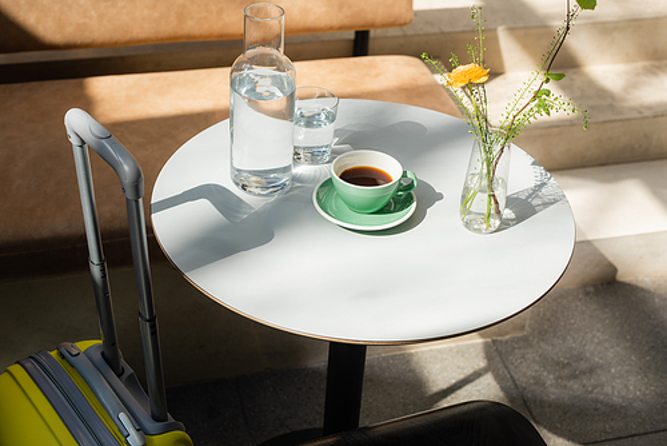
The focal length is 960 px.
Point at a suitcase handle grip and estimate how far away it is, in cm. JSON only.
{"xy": [106, 150], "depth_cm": 105.6}
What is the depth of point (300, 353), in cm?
192.9
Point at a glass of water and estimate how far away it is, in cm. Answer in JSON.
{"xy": [314, 124], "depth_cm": 148.4}
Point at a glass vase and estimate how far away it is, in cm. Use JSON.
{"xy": [486, 183], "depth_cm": 132.5}
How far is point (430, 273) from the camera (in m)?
1.28
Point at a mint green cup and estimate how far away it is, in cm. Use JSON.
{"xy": [370, 192], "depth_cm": 131.6}
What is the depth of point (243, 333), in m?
1.86
